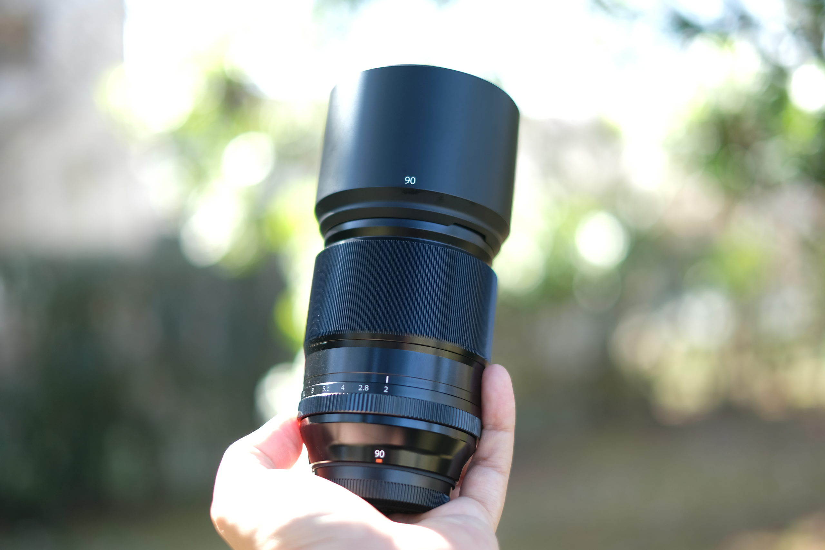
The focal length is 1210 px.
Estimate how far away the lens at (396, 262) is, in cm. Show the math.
Opposite edges: (424, 66), (388, 513)
Physical size ≈ 18.3 cm
Apparent size = √((424 - 388)² + (513 - 66)²) = 448 px
Depth = focal length × physical size / apparent size = 1210 × 18.3 / 448 = 49.4 cm
